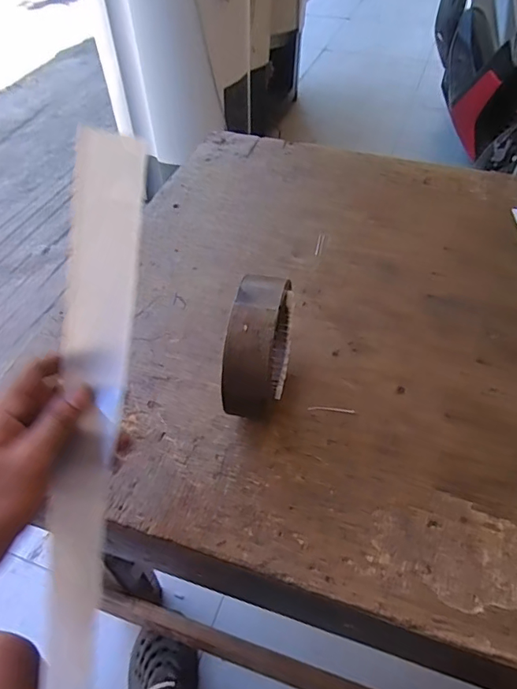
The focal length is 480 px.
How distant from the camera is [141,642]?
85.7cm

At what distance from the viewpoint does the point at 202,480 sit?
41.2cm

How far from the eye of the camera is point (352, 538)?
1.244ft

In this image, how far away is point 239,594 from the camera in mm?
436

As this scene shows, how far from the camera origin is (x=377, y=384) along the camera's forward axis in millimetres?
476

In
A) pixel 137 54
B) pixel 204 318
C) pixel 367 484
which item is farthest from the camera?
pixel 137 54

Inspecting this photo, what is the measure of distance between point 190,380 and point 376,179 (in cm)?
44.1

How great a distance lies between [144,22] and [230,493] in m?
1.414

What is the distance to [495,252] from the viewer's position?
0.610 meters

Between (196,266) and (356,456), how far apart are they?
0.306 m

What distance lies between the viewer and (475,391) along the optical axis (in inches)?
18.46

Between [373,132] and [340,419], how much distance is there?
242.4 centimetres

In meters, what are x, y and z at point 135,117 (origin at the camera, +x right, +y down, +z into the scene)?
(-0.392, -0.724, 1.540)

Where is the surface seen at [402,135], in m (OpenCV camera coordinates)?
(0.754, -1.092, 2.536)

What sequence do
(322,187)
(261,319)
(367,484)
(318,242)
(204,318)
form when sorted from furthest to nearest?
1. (322,187)
2. (318,242)
3. (204,318)
4. (367,484)
5. (261,319)

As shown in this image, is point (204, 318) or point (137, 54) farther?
point (137, 54)

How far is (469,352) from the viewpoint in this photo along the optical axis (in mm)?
498

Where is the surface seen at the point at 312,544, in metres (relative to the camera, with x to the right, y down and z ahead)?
(0.042, 0.156, 0.377)

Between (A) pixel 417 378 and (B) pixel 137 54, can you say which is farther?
(B) pixel 137 54

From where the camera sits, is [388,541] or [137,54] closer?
[388,541]

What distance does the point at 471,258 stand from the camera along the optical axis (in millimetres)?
606

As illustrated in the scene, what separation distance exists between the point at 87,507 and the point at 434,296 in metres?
0.425

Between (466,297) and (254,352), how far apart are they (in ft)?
1.024
